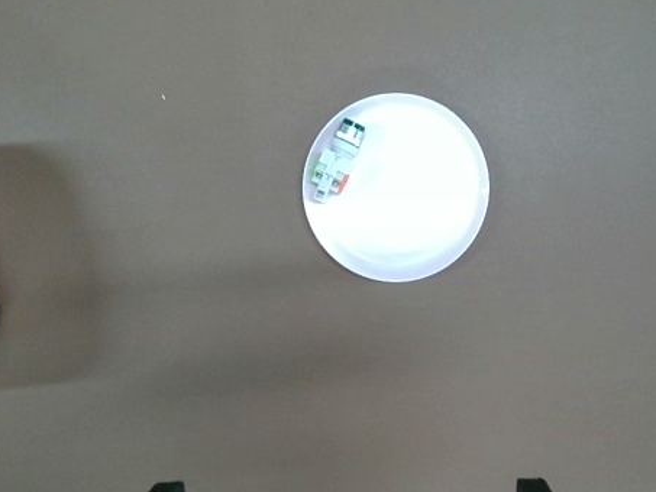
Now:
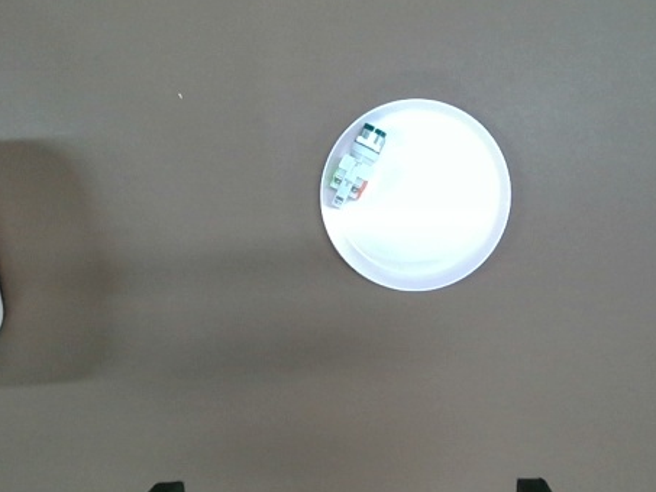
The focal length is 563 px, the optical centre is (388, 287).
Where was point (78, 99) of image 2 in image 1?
[64, 103]
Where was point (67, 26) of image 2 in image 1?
[51, 33]
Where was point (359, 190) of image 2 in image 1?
[340, 184]
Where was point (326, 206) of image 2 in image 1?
[308, 200]
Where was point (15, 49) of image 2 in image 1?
[1, 57]
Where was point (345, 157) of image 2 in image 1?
[325, 151]
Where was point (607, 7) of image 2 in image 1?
out of view
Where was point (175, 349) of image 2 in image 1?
[165, 346]
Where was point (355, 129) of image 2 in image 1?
[334, 124]
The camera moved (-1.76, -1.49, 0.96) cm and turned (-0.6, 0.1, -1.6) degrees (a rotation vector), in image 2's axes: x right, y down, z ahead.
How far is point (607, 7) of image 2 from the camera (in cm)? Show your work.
Same point in image 1: out of view, so can't triangulate
Estimated depth ≈ 52.3 cm
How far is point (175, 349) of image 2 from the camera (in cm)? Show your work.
Same point in image 1: (165, 346)
Lens distortion: small
Without the rotation = (165, 346) rotated by (0.6, -0.1, 1.6) degrees = (163, 334)
Shift in y = 334 − 349 = -15 px
Pixels from centre = 334 − 287 = 47 px
Depth = (focal length × move down − pixels from centre × move ahead) / shift = (563 × (-1.49) − 47 × 0.96) / (-15) = (-838.87 − 45.12) / (-15) = -883.99 / (-15) = 58.9 cm
